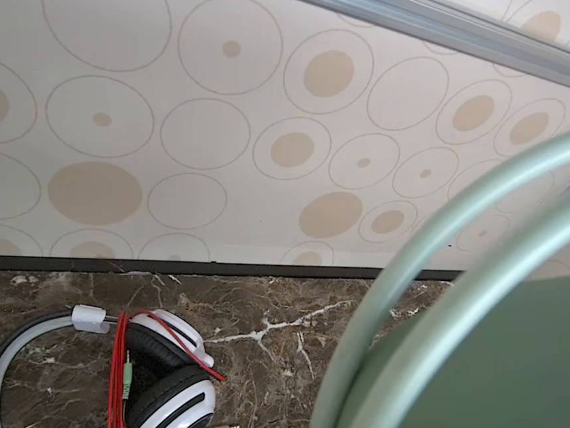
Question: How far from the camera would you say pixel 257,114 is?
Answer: Depth: 527 mm.

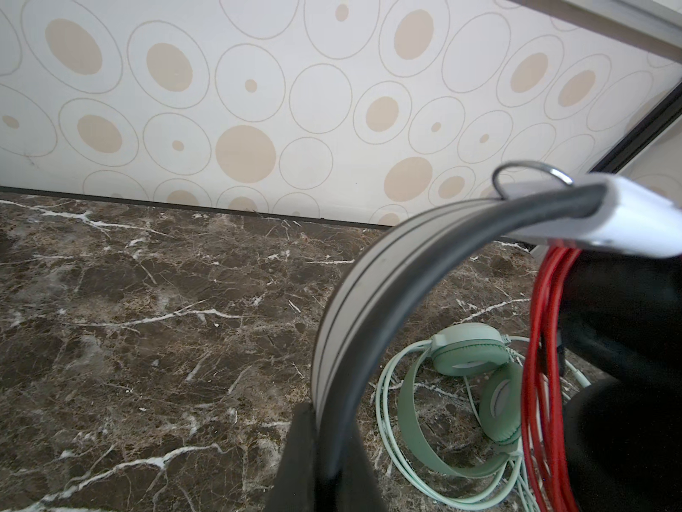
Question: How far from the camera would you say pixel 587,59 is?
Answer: Depth: 502 mm.

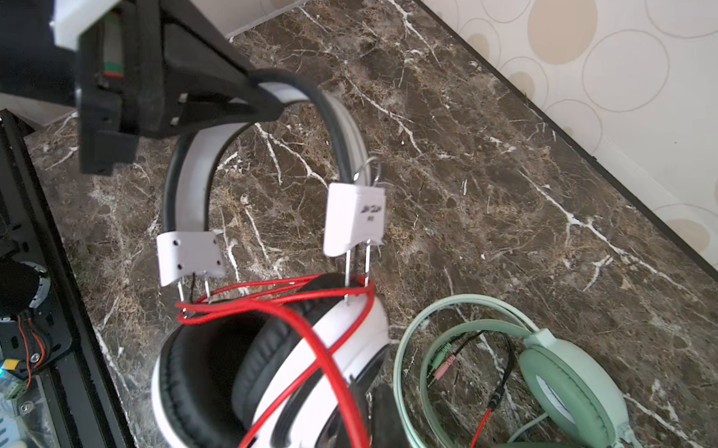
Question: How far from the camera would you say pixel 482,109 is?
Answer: Depth: 511 mm.

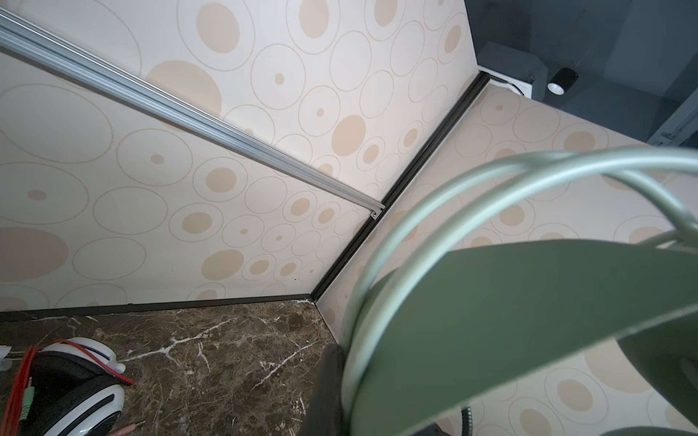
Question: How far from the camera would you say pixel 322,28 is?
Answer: Depth: 436 mm.

